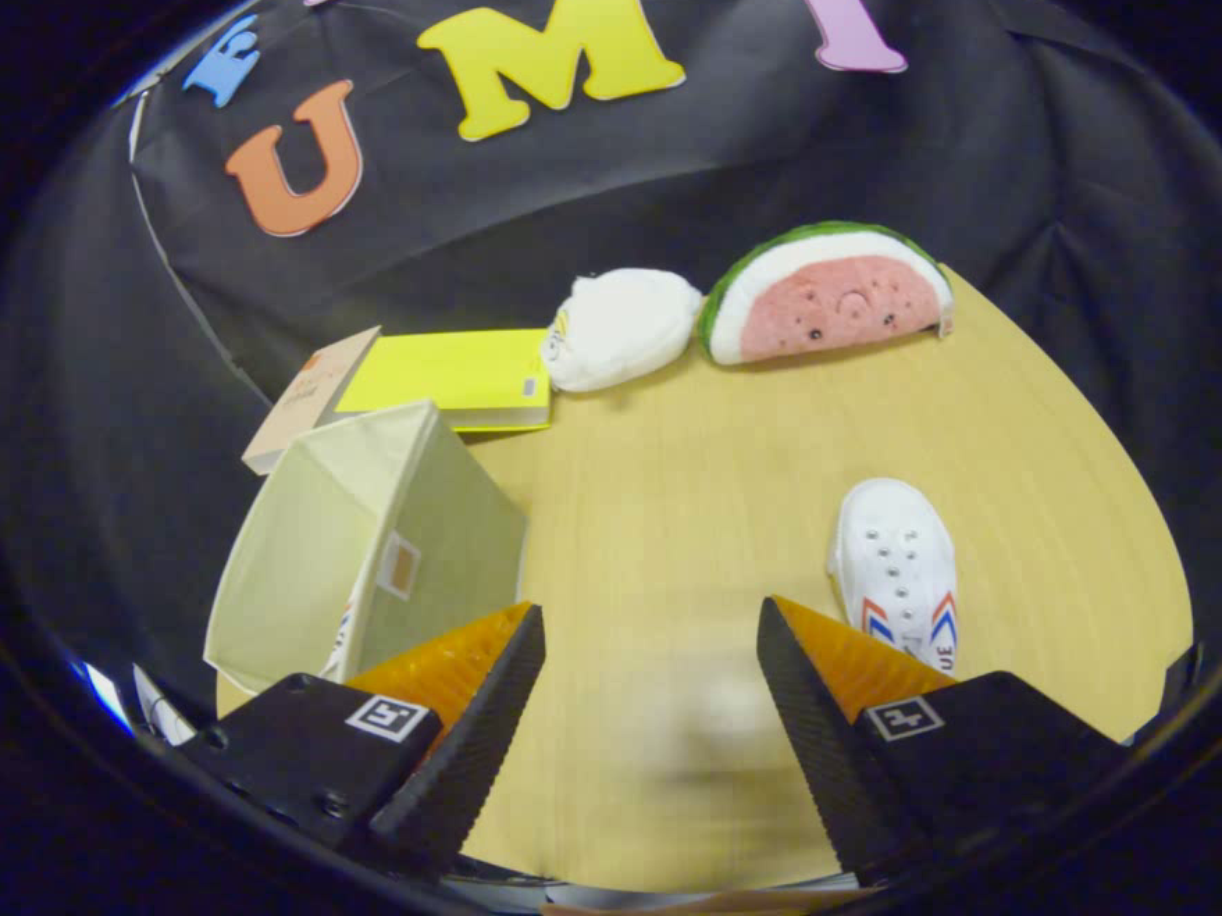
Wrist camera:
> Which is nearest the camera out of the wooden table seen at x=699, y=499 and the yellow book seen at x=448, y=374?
the wooden table
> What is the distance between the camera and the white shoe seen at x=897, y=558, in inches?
9.6 in
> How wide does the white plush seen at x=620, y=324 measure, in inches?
7.3 in
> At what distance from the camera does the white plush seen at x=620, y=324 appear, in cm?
46.0 cm
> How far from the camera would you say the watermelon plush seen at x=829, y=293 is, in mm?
417 mm
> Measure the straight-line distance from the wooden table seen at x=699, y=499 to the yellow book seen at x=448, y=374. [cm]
34.4 cm
